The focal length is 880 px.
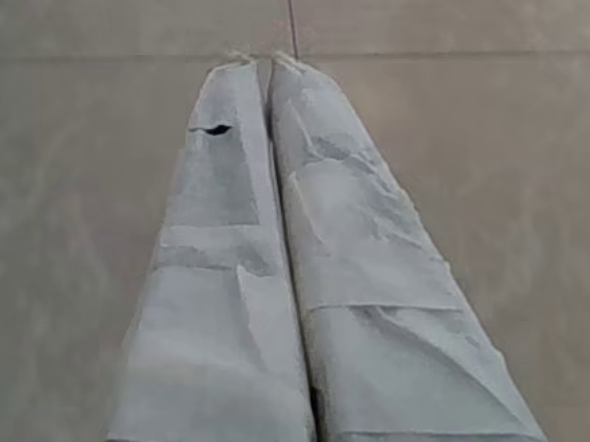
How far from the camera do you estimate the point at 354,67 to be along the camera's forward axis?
105.7 cm

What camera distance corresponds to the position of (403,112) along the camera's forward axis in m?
1.023

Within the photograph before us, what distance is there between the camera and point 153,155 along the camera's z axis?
95.3cm

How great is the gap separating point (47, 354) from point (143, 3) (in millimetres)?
507

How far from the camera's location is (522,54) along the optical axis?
1.098 meters

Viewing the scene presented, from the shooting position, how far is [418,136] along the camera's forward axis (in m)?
1.002

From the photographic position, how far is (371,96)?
102.4 cm

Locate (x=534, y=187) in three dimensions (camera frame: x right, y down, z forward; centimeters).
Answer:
(25.0, -3.9, 97.2)

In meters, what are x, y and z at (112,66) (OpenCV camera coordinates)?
(-0.224, -0.188, 1.033)

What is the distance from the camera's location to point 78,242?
0.878 m

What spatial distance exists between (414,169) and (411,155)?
0.019m

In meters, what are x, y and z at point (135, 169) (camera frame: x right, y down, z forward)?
(-0.177, -0.056, 0.942)

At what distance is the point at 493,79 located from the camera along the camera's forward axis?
106.8cm

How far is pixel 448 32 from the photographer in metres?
1.112
